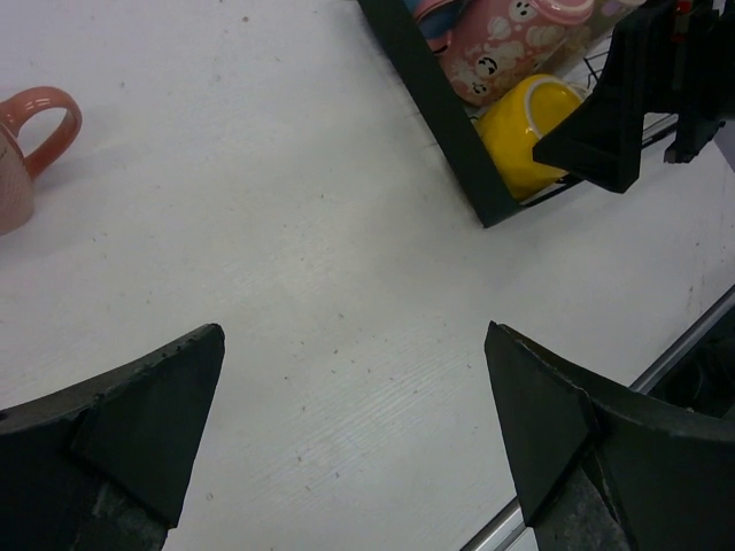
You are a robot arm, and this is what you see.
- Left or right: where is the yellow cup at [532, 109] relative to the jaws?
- Right, judging by the image.
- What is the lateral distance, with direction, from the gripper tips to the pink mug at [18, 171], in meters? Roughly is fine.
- That's 0.20 meters left.
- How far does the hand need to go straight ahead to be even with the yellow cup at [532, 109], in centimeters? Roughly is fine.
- Close to 25 centimeters.
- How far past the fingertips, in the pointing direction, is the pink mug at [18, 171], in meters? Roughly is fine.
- Something like 0.14 meters.
